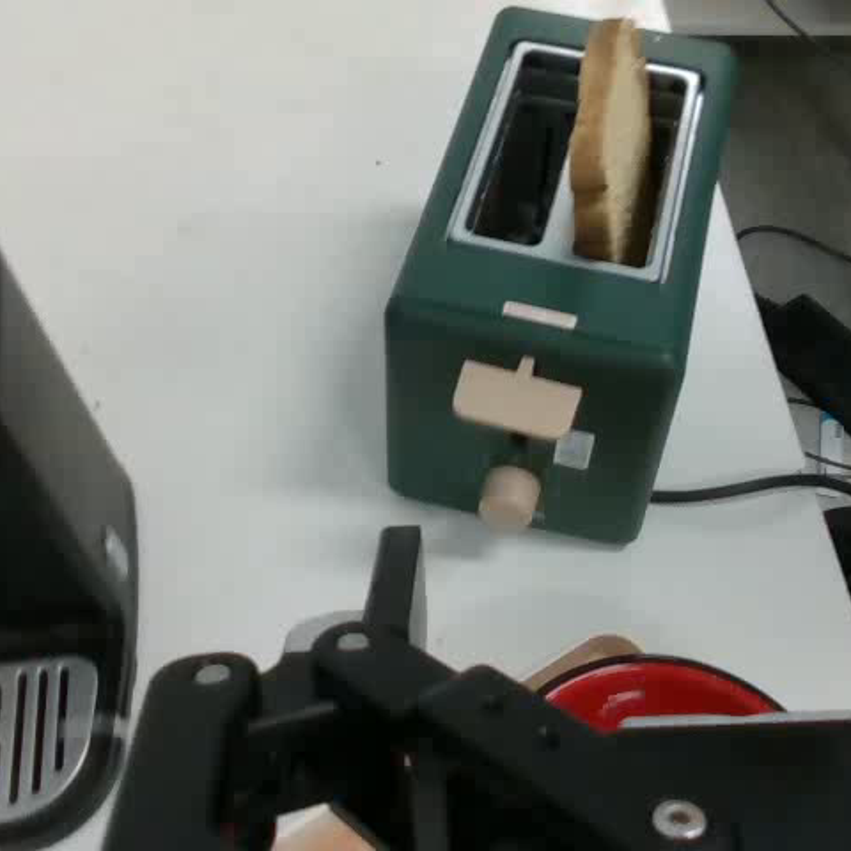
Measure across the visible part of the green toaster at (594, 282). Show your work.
Actual size ~ 12.2 cm
Endpoints: (409, 249), (695, 300)
Size in pixels = sqrt((695 - 409)**2 + (300 - 249)**2) = 291 px
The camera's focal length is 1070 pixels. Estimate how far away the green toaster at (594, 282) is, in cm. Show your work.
Depth = focal length * actual size / size in pixels = 1070 * 12.2 / 291 = 44.9 cm
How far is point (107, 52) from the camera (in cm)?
77.1
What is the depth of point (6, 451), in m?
0.383
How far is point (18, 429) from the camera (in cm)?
39.1
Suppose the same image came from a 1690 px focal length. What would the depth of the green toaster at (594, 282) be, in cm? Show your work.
Depth = focal length * actual size / size in pixels = 1690 * 12.2 / 291 = 70.9 cm
